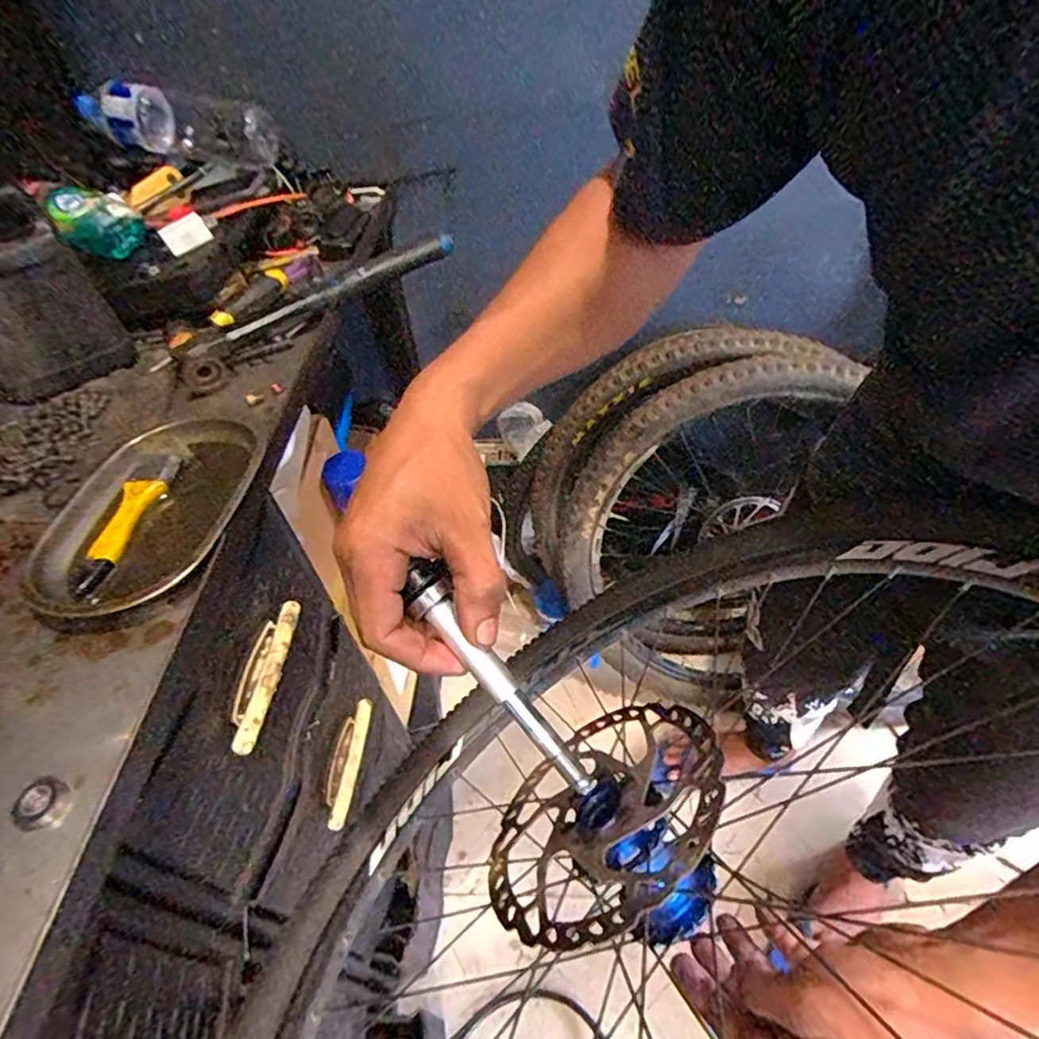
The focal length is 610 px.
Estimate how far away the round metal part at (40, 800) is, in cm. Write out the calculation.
Edge pixels: (13, 803), (69, 803)
True span across the view ~ 3.3 cm
Span in pixels = 69 - 13 = 56 px
Depth = focal length * true span / span in pixels = 610 * 3.3 / 56 = 35.9 cm
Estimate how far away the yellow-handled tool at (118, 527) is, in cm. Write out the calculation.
Edge pixels: (173, 453), (71, 594)
True span across the view ~ 14.3 cm
Span in pixels = sqrt((173 - 71)**2 + (594 - 453)**2) = 174 px
Depth = focal length * true span / span in pixels = 610 * 14.3 / 174 = 50.1 cm
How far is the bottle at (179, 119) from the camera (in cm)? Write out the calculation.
Edge pixels: (74, 106), (285, 144)
True span across the view ~ 30.5 cm
Span in pixels = sqrt((285 - 74)**2 + (144 - 106)**2) = 214 px
Depth = focal length * true span / span in pixels = 610 * 30.5 / 214 = 86.9 cm
